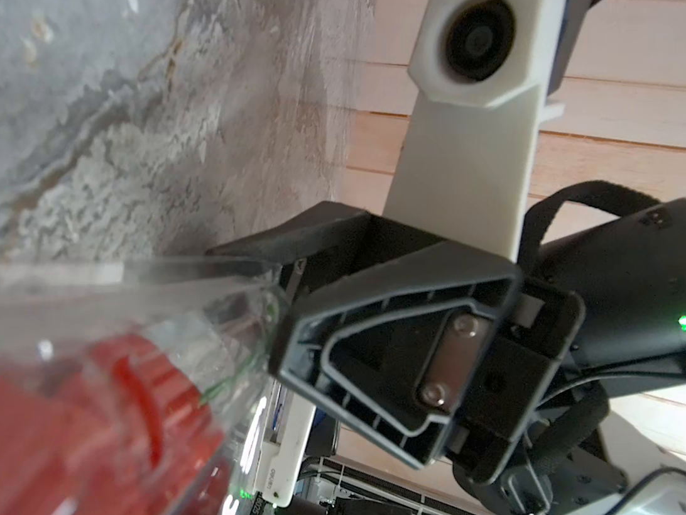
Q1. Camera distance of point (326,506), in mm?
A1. 417

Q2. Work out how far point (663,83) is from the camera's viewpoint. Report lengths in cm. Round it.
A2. 52

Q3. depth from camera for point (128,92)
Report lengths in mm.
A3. 81

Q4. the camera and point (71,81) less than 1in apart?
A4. No.

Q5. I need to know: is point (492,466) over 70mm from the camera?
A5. Yes.

